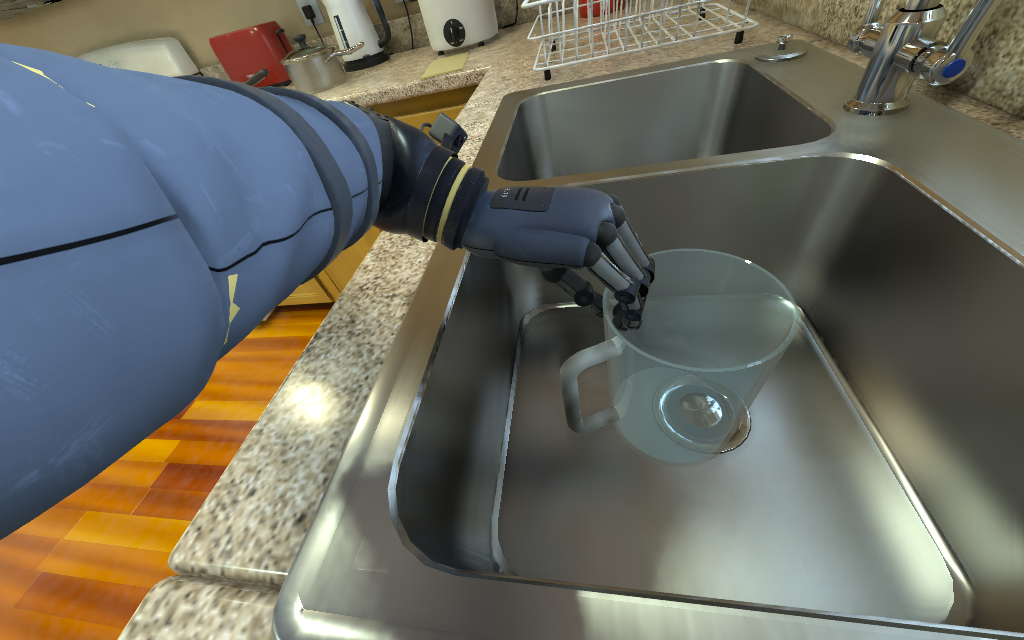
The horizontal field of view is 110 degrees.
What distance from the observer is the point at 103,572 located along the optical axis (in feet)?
3.750

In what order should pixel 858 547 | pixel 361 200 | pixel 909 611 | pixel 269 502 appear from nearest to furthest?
pixel 361 200 < pixel 269 502 < pixel 909 611 < pixel 858 547

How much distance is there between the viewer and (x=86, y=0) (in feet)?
4.939

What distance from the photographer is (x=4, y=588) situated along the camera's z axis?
1.169 meters

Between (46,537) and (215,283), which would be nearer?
(215,283)

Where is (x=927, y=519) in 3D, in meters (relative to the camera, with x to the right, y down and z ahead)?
(0.318, 0.153, 0.276)

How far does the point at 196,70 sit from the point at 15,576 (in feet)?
6.652

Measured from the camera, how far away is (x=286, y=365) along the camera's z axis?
165.5cm

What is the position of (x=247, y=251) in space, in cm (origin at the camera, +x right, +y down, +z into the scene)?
(-6.0, -1.5, 8.1)

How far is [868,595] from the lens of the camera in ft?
0.835

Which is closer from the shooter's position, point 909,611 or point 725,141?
point 909,611

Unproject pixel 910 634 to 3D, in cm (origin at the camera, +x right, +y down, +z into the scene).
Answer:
(13.8, 10.9, 12.4)

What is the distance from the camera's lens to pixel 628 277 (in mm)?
232

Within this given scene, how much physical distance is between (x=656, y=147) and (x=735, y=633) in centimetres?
75.8

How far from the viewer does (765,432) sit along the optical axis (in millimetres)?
344

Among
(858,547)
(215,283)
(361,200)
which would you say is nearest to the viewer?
(215,283)

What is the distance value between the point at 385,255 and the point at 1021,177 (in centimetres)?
52.6

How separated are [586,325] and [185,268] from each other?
1.466 ft

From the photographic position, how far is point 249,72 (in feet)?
4.598

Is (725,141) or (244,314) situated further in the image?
(725,141)

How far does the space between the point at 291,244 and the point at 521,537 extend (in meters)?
0.317

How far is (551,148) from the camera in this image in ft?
2.401

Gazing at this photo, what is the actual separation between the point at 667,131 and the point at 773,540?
0.672 metres
